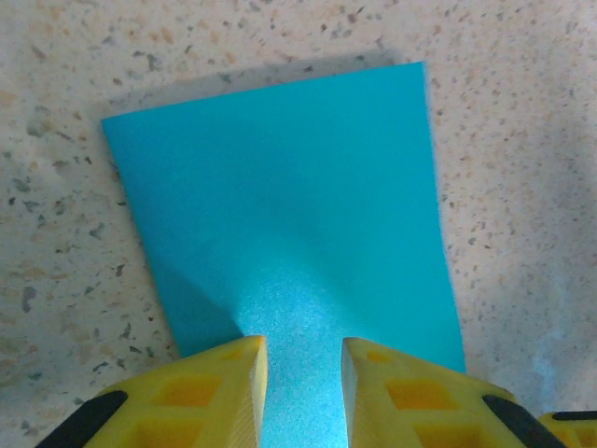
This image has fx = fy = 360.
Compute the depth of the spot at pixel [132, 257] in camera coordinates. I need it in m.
0.082m

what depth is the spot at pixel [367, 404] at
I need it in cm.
6.2cm

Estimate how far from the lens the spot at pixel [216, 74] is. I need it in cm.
9.0cm

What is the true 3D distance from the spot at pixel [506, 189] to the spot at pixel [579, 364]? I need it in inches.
5.4in

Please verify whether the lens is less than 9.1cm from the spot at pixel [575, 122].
Nope

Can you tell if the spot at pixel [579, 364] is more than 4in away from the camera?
Yep

